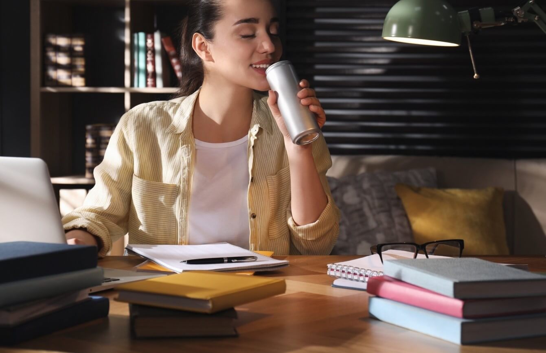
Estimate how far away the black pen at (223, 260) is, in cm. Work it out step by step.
Edges: (181, 262), (257, 258)
Actual size across the line of sight ≈ 14.7 cm
Size in the image = √((257 - 181)² + (262 - 258)²) = 76 px
Focal length ≈ 620 px
Depth = focal length · actual size / size in the image = 620 · 14.7 / 76 = 119.9 cm
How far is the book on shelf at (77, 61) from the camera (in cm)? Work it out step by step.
Edges: (77, 36), (78, 86)
Actual size across the line of sight ≈ 25.6 cm
Size in the image = √((78 - 77)² + (86 - 36)²) = 50 px
Depth = focal length · actual size / size in the image = 620 · 25.6 / 50 = 317.4 cm
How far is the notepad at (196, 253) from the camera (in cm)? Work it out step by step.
Edges: (126, 247), (287, 264)
Actual size across the line of sight ≈ 32.3 cm
Size in the image = √((287 - 126)² + (264 - 247)²) = 162 px
Depth = focal length · actual size / size in the image = 620 · 32.3 / 162 = 123.6 cm
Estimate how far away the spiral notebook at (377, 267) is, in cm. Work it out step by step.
Edges: (333, 285), (451, 257)
Actual size across the line of sight ≈ 21.8 cm
Size in the image = √((451 - 333)² + (285 - 257)²) = 121 px
Depth = focal length · actual size / size in the image = 620 · 21.8 / 121 = 111.7 cm
